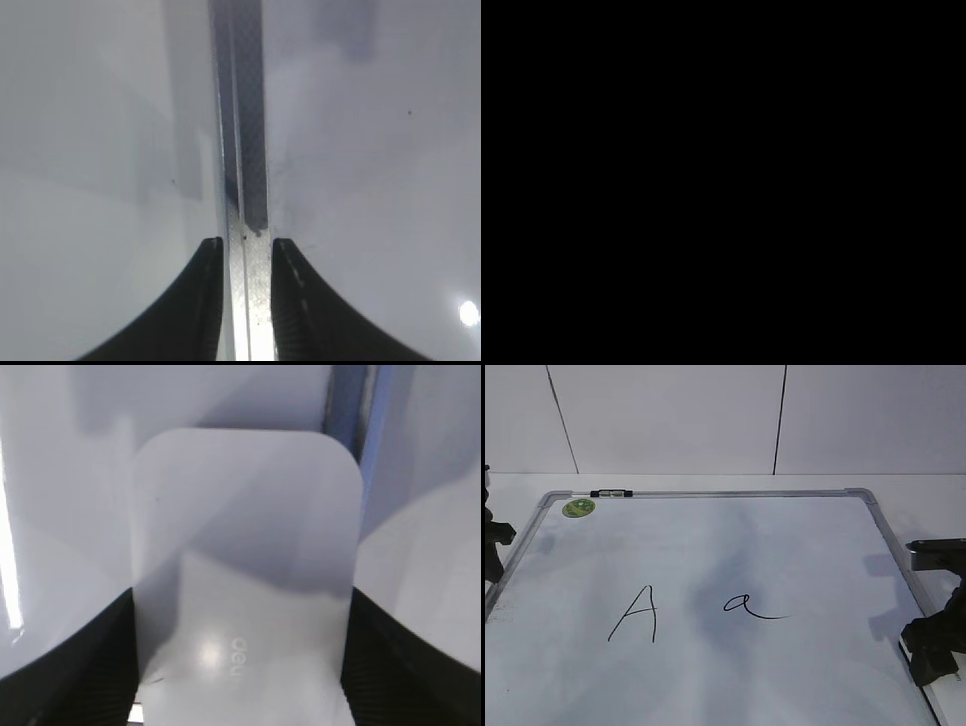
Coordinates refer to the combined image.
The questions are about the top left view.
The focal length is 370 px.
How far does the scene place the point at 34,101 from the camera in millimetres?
135

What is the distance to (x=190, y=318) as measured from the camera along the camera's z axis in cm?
7.4

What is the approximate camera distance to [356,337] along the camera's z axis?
6.7cm

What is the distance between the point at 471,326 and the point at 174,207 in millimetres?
144

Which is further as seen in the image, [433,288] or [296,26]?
[433,288]

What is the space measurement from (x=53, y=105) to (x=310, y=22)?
9.7 centimetres

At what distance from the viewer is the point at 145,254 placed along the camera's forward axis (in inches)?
6.00

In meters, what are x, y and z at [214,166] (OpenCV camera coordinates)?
(-0.010, -0.001, 0.147)

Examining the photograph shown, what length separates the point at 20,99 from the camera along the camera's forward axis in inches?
5.28

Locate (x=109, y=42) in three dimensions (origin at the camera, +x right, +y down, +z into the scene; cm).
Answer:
(-4.7, -4.5, 13.3)

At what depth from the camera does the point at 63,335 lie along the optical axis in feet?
0.513

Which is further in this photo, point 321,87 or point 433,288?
point 433,288

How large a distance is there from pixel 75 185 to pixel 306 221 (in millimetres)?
92

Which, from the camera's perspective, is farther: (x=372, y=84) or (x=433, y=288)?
(x=433, y=288)

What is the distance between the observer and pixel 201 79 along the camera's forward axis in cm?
13.9

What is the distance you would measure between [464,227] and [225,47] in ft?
0.404

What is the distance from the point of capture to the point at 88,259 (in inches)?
5.92
